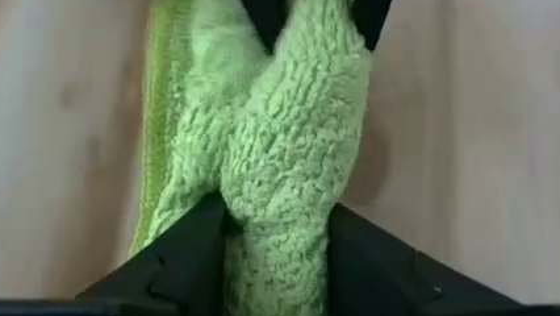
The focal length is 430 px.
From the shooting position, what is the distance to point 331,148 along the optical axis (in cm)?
9.0

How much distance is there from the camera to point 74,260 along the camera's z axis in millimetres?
91

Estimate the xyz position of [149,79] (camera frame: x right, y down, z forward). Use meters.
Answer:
(-0.031, -0.019, 0.098)

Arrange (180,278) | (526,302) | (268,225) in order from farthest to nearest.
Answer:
1. (526,302)
2. (268,225)
3. (180,278)

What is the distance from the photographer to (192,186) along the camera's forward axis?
0.091 m

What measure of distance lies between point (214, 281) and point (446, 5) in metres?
0.101

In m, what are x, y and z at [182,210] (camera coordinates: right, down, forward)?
(-0.022, 0.011, 0.093)

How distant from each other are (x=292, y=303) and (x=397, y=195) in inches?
1.69

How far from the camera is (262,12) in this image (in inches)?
3.56

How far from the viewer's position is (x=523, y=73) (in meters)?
0.131

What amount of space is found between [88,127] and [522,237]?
11.7 cm

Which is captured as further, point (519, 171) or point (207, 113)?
point (519, 171)

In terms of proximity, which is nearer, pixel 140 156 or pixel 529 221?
pixel 140 156

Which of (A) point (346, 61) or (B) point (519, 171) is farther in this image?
(B) point (519, 171)

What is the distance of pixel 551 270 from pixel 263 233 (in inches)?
3.38

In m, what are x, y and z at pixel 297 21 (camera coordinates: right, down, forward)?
(0.004, -0.029, 0.091)

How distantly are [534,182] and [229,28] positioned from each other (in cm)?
9.5

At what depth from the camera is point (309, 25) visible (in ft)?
0.295

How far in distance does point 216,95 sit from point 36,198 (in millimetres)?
46

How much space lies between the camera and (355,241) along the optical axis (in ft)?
0.270

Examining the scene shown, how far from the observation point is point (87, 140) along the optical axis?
0.095m

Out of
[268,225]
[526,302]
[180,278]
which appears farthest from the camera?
[526,302]

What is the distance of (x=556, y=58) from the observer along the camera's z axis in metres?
0.135
